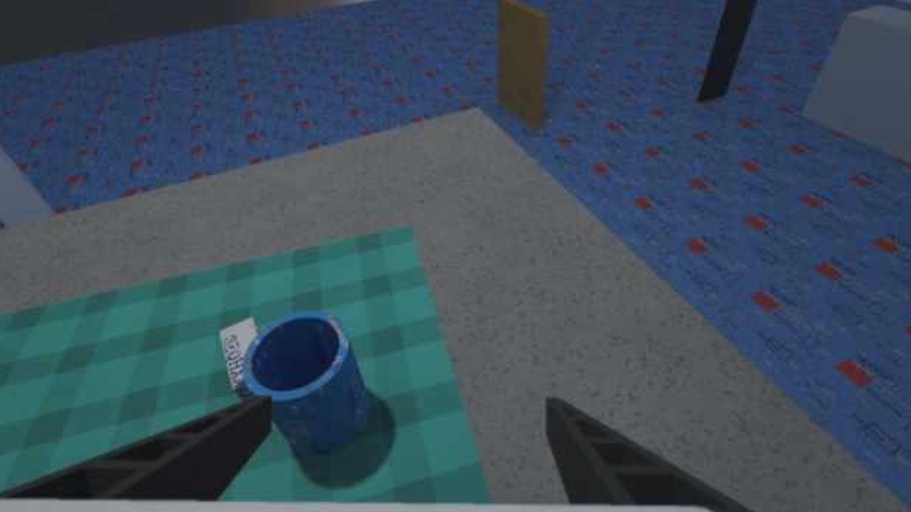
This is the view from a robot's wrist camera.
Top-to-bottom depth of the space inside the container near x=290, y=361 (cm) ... 5.7
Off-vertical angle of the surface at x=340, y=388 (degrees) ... 1
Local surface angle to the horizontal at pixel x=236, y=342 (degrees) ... 0
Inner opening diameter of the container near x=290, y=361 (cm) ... 4.6
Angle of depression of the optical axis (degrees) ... 44
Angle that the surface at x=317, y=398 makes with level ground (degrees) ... 90
